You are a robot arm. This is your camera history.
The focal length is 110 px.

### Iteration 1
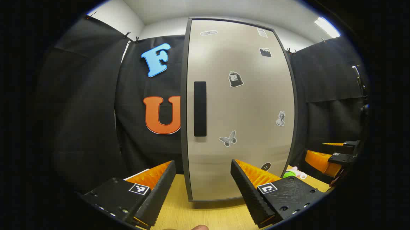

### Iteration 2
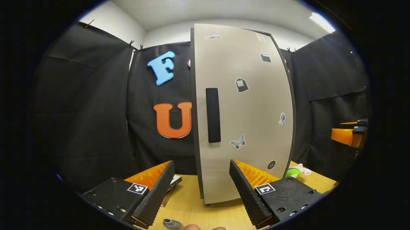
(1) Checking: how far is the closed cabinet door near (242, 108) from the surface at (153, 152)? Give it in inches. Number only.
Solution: 30.3
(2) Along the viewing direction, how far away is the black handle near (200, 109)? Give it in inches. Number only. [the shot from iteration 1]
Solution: 11.1
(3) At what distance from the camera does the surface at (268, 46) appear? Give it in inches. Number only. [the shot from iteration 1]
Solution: 11.1
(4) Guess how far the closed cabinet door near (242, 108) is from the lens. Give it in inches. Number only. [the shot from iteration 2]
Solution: 12.7
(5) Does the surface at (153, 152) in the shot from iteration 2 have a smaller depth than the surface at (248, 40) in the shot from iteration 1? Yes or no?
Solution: no
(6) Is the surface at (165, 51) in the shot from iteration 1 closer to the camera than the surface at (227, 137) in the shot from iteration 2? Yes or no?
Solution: no
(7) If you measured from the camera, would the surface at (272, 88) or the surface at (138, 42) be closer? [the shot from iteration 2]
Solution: surface at (272, 88)
